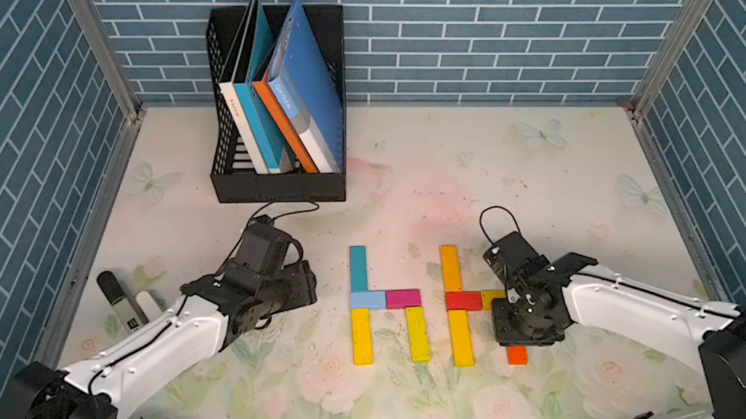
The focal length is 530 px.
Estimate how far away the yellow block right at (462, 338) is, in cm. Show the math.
Edge pixels: (458, 309), (465, 367)
Physical size ≈ 9.3 cm
Apparent size = √((465 - 458)² + (367 - 309)²) = 58 px
Distance from the camera = focal length × physical size / apparent size = 530 × 9.3 / 58 = 85.0 cm
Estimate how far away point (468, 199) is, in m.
1.075
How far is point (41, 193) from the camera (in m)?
0.929
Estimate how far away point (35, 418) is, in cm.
44.3
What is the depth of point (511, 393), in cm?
84.4
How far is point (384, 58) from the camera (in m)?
1.171
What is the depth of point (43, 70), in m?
0.942
